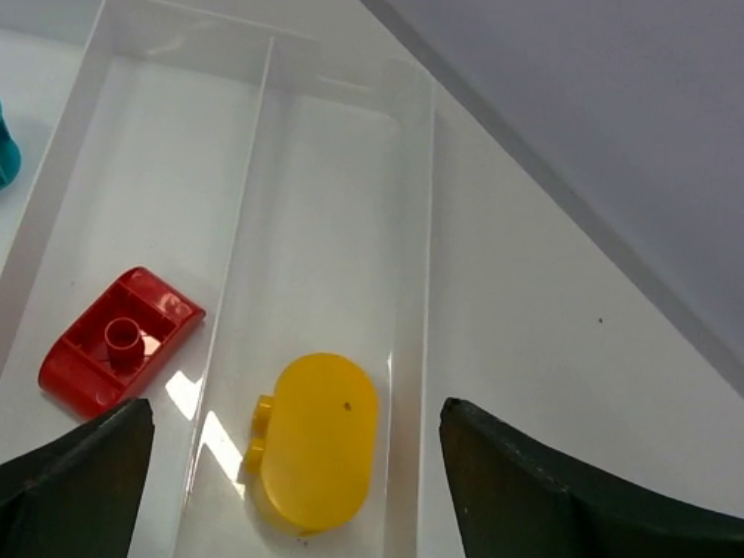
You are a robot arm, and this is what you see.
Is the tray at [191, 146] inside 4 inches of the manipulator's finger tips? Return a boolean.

False

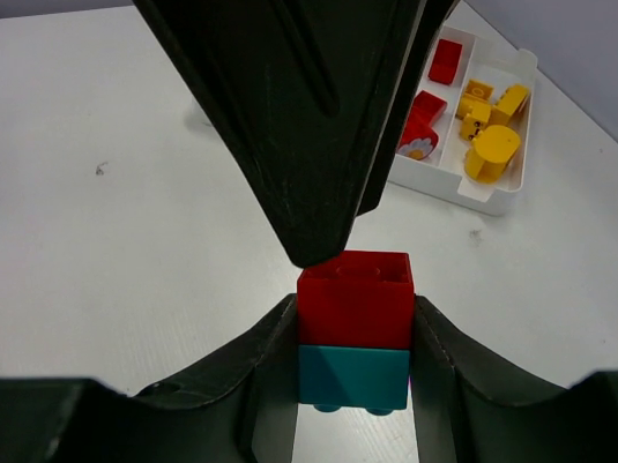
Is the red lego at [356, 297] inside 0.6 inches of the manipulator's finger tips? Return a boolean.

False

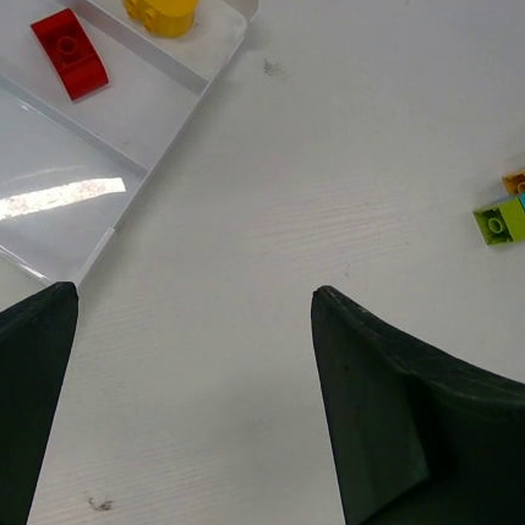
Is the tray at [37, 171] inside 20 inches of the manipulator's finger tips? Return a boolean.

True

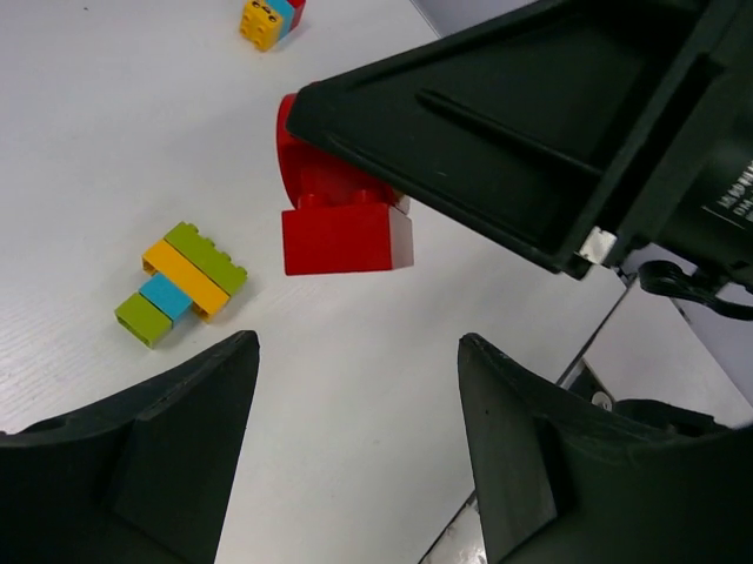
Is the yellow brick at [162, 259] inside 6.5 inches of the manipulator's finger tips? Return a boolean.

False

